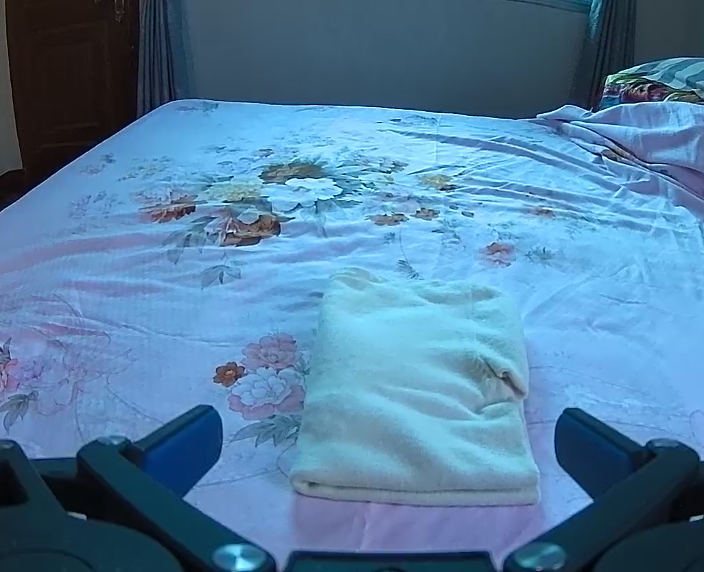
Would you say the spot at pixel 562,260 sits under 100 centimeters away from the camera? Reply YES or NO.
YES.
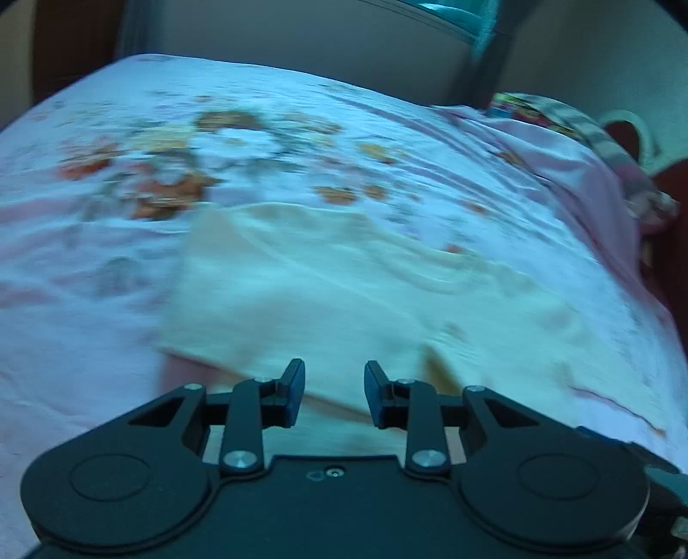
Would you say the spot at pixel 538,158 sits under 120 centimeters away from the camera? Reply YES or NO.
YES.
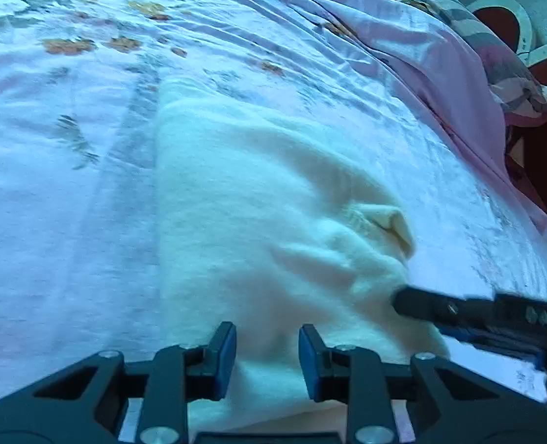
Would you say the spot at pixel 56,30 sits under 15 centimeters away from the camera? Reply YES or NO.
NO.
